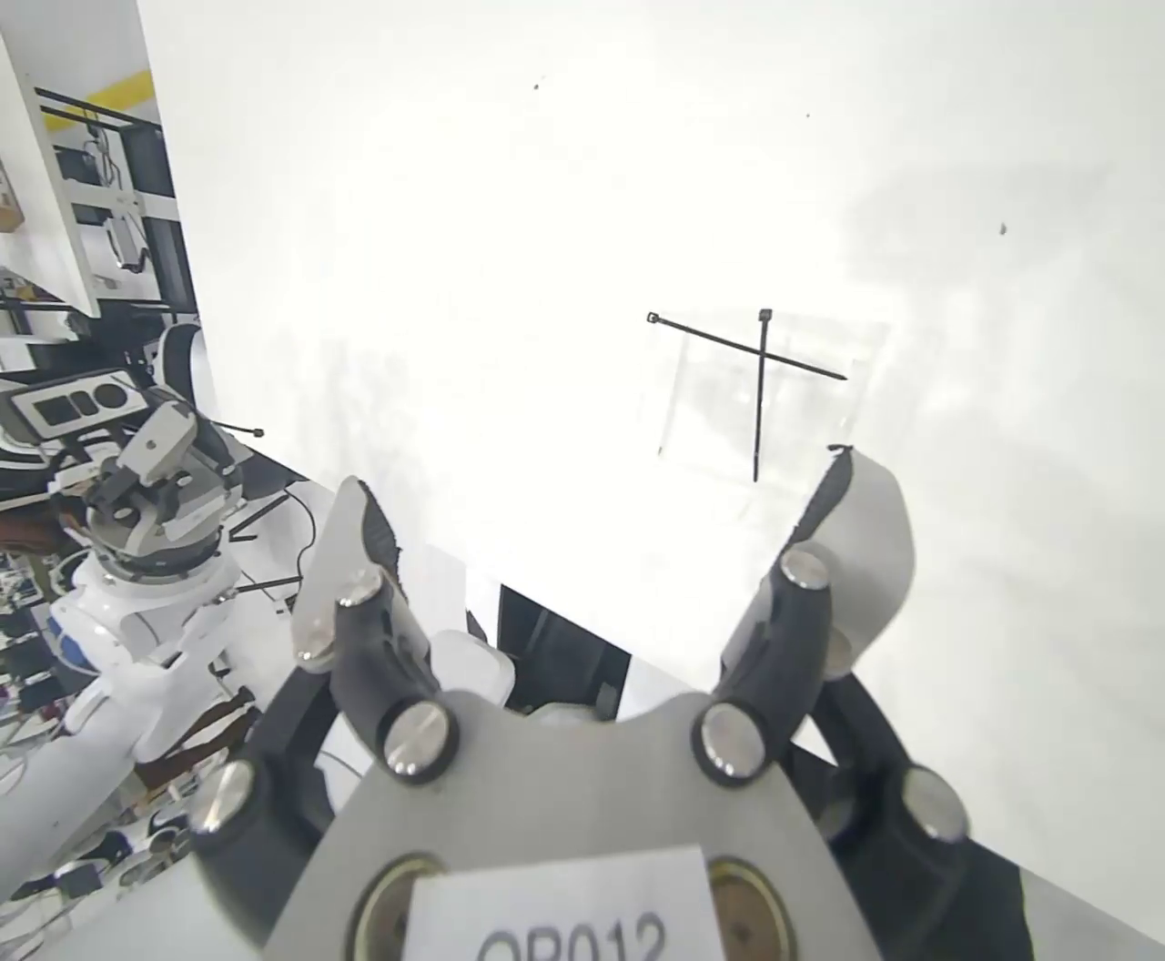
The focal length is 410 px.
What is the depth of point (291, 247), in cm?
40.1
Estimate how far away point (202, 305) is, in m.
0.535
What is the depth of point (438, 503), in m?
0.384
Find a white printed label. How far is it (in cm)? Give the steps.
Position in the image: (644, 905)
Endpoints: (411, 903), (712, 903)
Size in the image = 712 - 411 = 301 px
Real size: about 3.2 cm
Depth = focal length * real size / size in the image = 410 * 3.2 / 301 = 4.4 cm
